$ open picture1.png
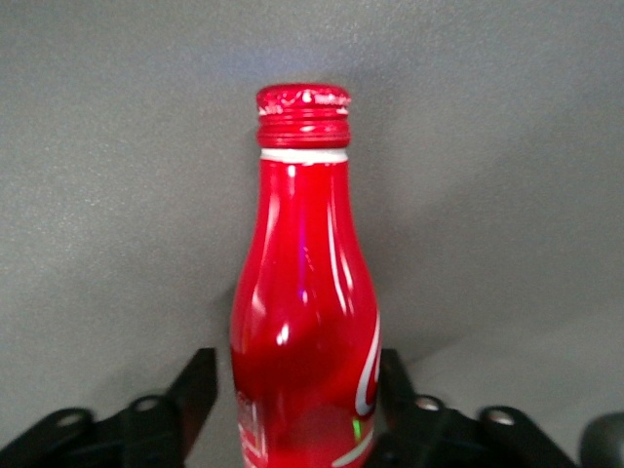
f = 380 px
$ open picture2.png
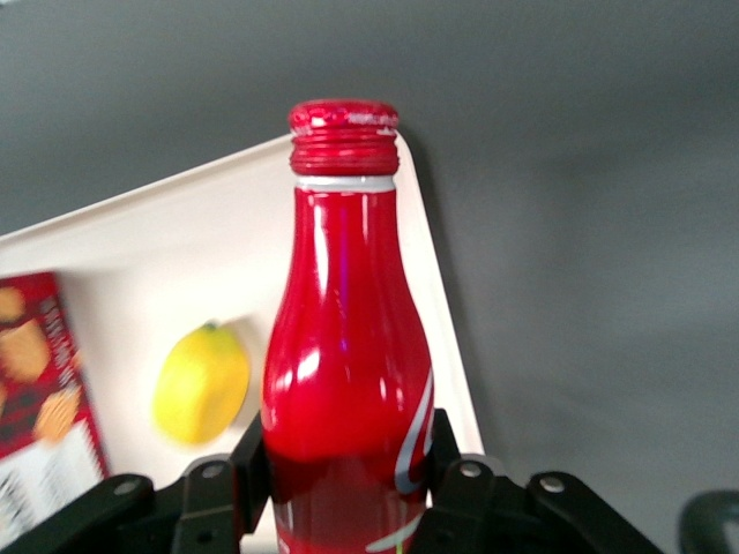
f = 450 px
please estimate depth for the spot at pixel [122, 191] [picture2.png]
Somewhere near 302 mm.
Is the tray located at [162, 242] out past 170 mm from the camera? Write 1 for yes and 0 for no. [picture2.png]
1
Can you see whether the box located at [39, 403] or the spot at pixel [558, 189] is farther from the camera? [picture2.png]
My answer is the box located at [39, 403].
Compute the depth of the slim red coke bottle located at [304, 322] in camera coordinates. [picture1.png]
Roughly 114 mm from the viewpoint.
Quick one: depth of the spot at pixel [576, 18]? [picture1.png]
133 mm, roughly.
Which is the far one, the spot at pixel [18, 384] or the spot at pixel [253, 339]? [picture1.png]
The spot at pixel [18, 384] is further.
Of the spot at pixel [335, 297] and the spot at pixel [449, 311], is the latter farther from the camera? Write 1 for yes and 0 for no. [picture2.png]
1
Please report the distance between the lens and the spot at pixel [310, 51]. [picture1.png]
The depth is 132 mm.
